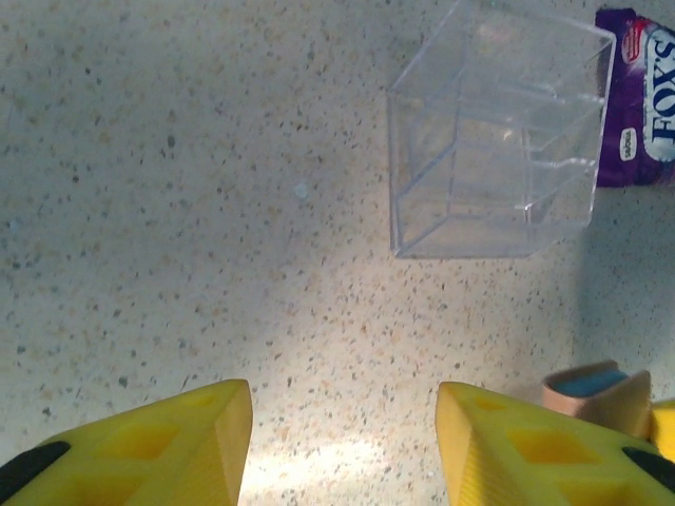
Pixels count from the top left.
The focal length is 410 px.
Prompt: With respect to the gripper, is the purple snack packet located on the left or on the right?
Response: right

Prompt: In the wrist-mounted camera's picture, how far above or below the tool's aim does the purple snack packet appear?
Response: 1.2 centimetres up

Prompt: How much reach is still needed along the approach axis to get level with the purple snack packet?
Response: 23.7 centimetres

